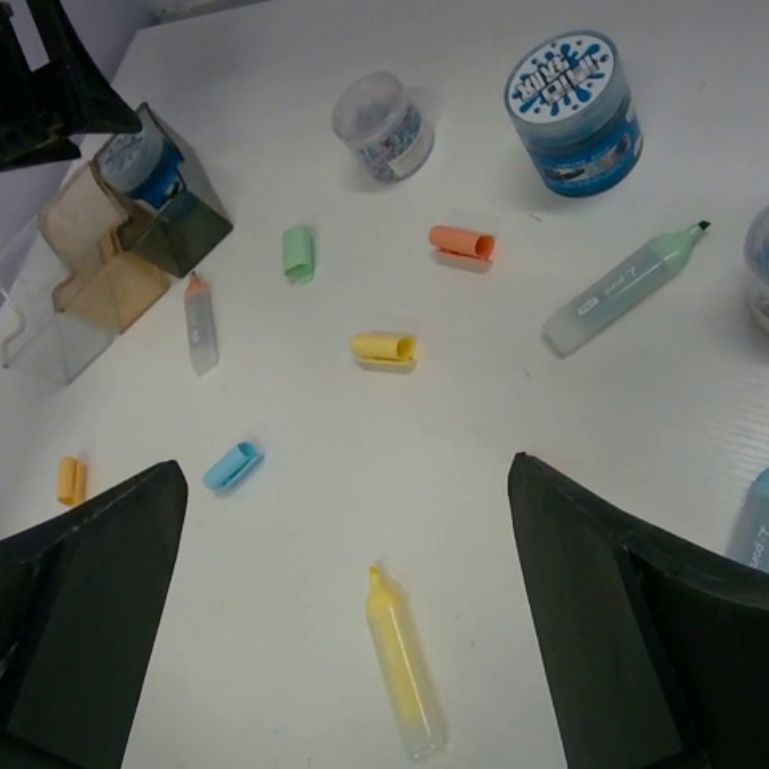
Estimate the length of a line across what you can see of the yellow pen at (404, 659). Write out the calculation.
True size ≈ 2.5 cm
Edge pixels: (379, 667), (421, 655)
Apparent size = √((421 − 379)² + (667 − 655)²) = 44 px
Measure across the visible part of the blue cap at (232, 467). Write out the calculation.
True size ≈ 4.5 cm
Edge pixels: (211, 489), (255, 445)
Apparent size = √((255 − 211)² + (489 − 445)²) = 62 px
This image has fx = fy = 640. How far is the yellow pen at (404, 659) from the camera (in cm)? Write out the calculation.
Depth = focal length × true size ÷ apparent size = 640 × 2.5 ÷ 44 = 36.4 cm
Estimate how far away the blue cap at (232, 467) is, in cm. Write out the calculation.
Depth = focal length × true size ÷ apparent size = 640 × 4.5 ÷ 62 = 46.5 cm
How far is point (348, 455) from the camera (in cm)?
42.1
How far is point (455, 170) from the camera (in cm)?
45.3
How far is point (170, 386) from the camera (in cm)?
54.3
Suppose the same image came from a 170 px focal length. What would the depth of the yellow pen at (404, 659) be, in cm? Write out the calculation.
Depth = focal length × true size ÷ apparent size = 170 × 2.5 ÷ 44 = 9.7 cm
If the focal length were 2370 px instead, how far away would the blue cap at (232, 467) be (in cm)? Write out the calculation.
Depth = focal length × true size ÷ apparent size = 2370 × 4.5 ÷ 62 = 172.0 cm
